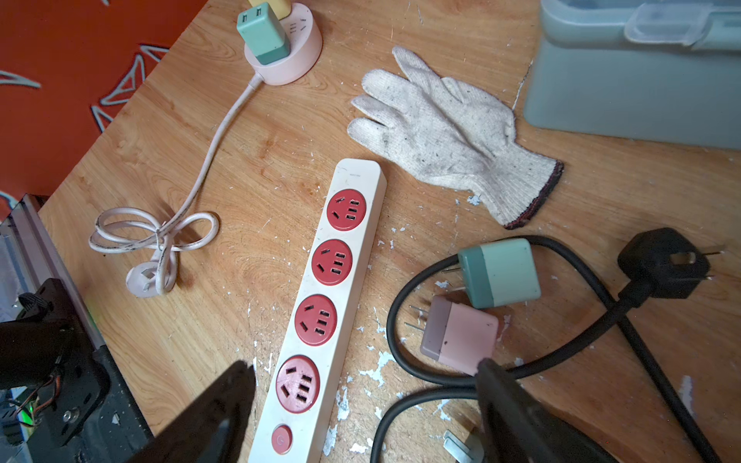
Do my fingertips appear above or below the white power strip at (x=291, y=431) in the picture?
above
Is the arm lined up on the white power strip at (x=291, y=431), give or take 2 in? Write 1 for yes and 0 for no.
0
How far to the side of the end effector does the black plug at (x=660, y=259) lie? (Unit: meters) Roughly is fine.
right 0.19 m
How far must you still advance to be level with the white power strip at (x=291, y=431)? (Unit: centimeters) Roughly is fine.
4 cm
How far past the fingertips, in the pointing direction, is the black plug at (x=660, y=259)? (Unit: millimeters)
77 mm
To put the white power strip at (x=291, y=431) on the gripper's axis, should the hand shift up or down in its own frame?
down
